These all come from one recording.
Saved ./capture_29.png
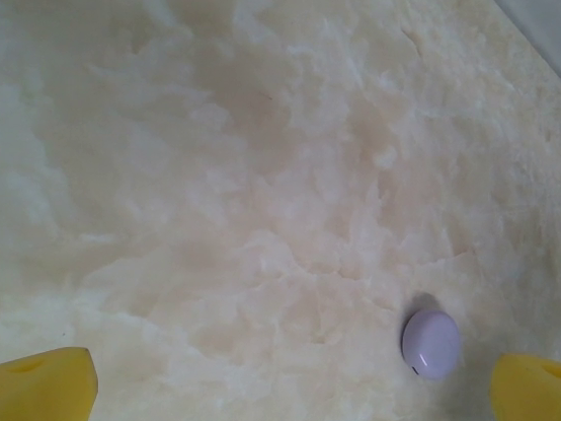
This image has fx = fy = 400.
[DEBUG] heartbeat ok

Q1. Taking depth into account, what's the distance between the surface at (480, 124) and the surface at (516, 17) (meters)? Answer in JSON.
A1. {"value_m": 0.161}

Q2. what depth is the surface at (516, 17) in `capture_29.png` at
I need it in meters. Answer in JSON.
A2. {"value_m": 0.425}

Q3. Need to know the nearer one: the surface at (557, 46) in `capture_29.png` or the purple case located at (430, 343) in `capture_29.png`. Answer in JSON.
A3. {"value": "purple case located at (430, 343) in `capture_29.png`"}

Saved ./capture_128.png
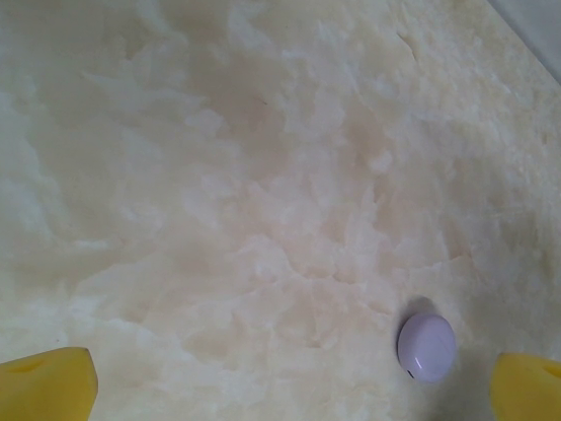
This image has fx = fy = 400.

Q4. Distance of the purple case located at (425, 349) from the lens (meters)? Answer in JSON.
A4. {"value_m": 0.267}

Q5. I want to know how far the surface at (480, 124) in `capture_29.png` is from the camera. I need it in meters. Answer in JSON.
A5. {"value_m": 0.359}

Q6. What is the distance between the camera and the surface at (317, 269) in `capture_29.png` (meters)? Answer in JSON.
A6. {"value_m": 0.246}

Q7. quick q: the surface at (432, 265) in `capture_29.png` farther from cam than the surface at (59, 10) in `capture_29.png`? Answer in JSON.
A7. {"value": true}

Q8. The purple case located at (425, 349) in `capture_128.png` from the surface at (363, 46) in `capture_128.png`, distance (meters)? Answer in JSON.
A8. {"value_m": 0.218}

